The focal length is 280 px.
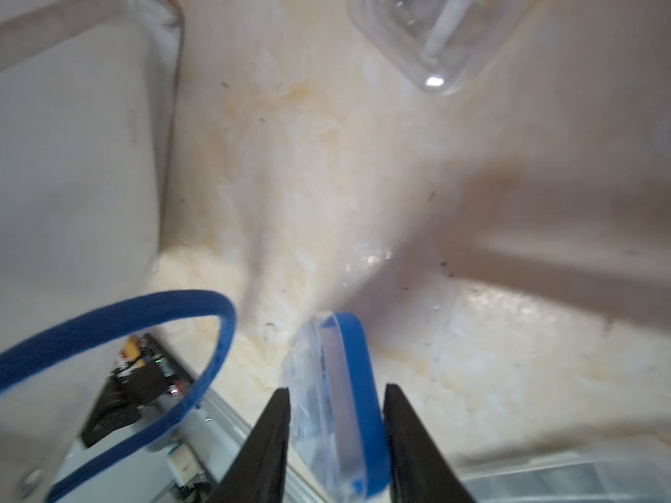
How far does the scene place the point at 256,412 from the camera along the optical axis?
31.7 cm

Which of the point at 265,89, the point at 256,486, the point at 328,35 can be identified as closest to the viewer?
the point at 256,486

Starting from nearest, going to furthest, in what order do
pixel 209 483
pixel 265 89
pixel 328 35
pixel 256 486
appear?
pixel 256 486
pixel 328 35
pixel 265 89
pixel 209 483

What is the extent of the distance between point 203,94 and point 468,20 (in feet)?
0.48

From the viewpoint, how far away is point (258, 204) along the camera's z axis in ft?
0.57

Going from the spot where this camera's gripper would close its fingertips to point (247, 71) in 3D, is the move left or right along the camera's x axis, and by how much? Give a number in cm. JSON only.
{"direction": "left", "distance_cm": 4.2}

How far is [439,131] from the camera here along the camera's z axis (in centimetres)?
9.8

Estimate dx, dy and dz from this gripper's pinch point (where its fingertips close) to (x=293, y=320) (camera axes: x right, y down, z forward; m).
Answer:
(-0.027, -0.005, 0.102)

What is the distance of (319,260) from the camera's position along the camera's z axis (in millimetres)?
158

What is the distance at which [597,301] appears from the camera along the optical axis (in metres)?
0.09

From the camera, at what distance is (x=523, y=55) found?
0.08 m

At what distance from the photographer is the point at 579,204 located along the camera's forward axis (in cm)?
8.3

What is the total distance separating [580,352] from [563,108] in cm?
7.3

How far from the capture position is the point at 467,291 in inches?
4.45

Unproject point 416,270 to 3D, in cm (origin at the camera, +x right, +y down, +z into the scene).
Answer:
(3.5, 0.8, 12.3)

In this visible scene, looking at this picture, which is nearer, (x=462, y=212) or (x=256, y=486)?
(x=256, y=486)

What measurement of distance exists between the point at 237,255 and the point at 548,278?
0.613 ft

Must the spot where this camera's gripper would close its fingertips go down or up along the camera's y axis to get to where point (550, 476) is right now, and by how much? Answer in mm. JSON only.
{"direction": "down", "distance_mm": 35}

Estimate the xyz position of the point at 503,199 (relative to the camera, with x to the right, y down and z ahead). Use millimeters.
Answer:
(55, -16, 94)

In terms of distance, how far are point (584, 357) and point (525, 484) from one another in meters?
0.07

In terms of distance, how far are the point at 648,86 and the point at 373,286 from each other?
0.11 m

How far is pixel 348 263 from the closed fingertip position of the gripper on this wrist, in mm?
68

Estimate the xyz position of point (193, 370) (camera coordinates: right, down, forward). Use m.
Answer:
(-0.217, 0.169, 0.424)

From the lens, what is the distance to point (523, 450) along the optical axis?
0.12 m

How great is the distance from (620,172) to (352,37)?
0.09m

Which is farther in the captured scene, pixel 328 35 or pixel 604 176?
pixel 328 35

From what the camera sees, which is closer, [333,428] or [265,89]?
[333,428]
